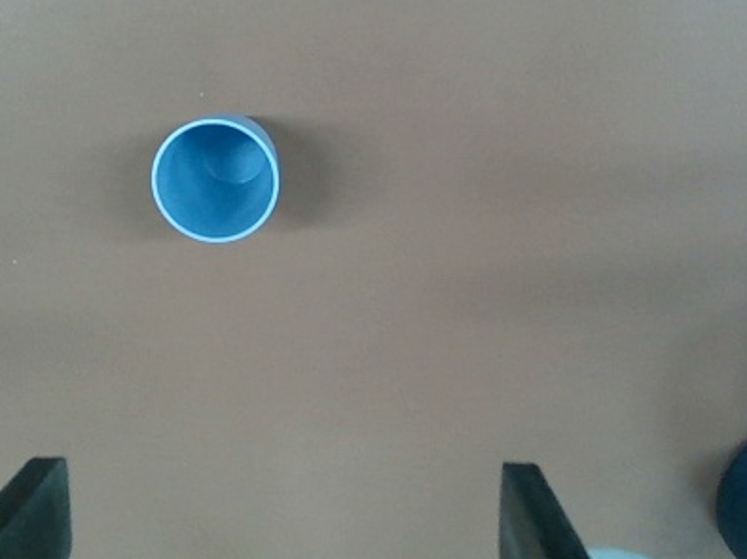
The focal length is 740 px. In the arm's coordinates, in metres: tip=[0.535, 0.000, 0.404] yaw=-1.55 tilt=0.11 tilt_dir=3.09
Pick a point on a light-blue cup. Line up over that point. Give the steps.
Light-blue cup: at (215, 173)
Where the gripper would land: (324, 170)
Offset right in the picture ≈ -0.084 m
Offset up in the picture ≈ 0.000 m
Picture right, in the arm's axes = (cos(yaw), sin(yaw)) = (cos(-1.55), sin(-1.55)) = (0.021, -1.000)
Picture up, in the arm's axes = (-sin(yaw), cos(yaw)) = (1.000, 0.021)
Move = offset right × picture right + offset up × picture up = -0.084 × (0.021, -1.000) + 0.000 × (1.000, 0.021) = (-0.002, 0.084) m
Target = tip + move = (0.535, 0.000) + (-0.002, 0.084) = (0.533, 0.084) m
Distance to move = √((-0.002)² + 0.084²) = 0.084 m
Lined up to begin with (within 0.02 m)? 0.084 ≥ 0.02, so no
